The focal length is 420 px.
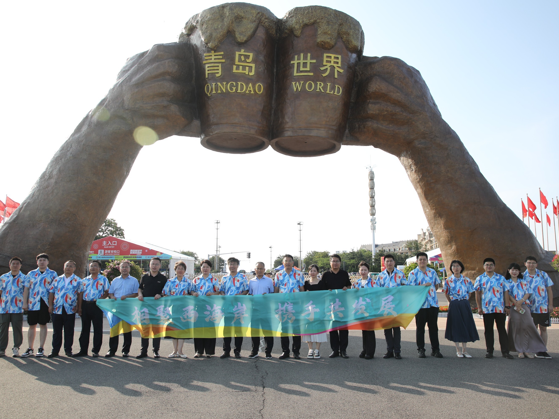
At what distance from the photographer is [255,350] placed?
639 cm

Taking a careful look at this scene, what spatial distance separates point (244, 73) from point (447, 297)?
6993mm

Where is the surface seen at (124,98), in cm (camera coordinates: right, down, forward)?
(-396, -285, 1078)

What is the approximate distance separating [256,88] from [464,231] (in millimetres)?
6331

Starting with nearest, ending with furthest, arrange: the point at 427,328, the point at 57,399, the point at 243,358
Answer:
the point at 57,399, the point at 243,358, the point at 427,328

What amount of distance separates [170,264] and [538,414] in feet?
96.2

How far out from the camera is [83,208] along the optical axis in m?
10.3

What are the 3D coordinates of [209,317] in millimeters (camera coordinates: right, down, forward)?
(-1082, 1671, 6501)

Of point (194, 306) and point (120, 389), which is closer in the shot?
point (120, 389)

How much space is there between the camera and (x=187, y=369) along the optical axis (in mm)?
5548

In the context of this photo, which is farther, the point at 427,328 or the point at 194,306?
the point at 427,328

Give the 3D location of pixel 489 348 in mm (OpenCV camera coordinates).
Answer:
(3136, 2075, 6317)

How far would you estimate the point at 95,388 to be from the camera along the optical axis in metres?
4.67

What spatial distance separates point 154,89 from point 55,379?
25.1 ft

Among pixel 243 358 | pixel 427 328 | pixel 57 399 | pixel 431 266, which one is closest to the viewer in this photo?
pixel 57 399

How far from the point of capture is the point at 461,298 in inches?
260

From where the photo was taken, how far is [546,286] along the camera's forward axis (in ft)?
21.5

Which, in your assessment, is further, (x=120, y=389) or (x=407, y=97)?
(x=407, y=97)

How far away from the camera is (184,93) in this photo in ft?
36.8

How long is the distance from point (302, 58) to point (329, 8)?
1.44 meters

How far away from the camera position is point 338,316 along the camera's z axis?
6460mm

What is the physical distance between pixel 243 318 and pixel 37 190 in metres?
7.02

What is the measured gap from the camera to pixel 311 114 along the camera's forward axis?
10.7 meters
